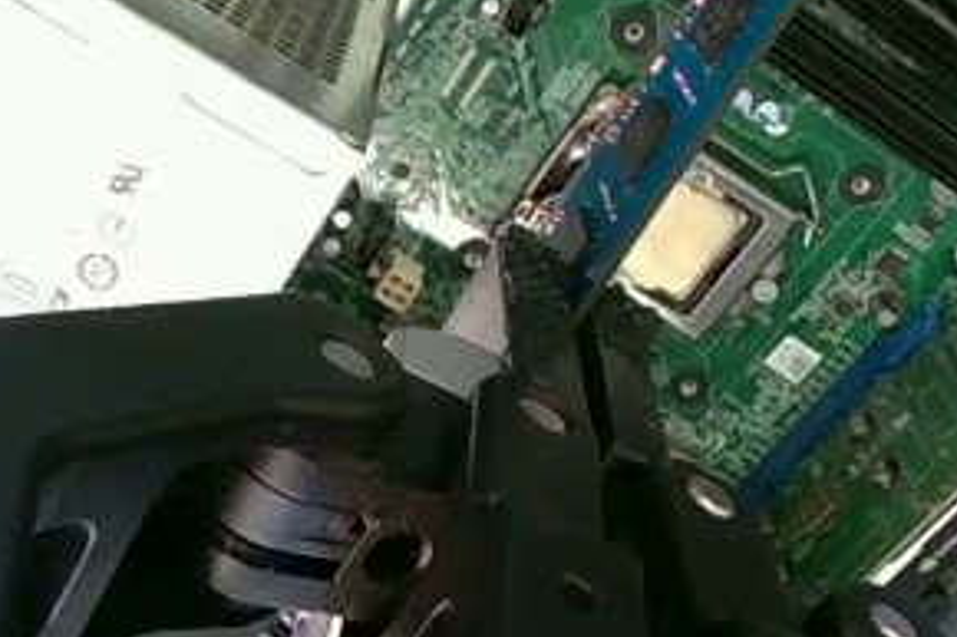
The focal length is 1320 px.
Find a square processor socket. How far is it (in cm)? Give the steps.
Location: (717, 229)
Edges: (657, 312), (752, 185)
Span in pixels = sqrt((752 - 657)^2 + (312 - 185)^2) = 159 px
Actual span ≈ 4.2 cm
Depth = focal length * actual span / span in pixels = 1320 * 4.2 / 159 = 34.9 cm
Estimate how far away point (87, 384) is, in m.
0.093
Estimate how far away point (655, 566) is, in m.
0.115
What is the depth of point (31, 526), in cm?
8.0
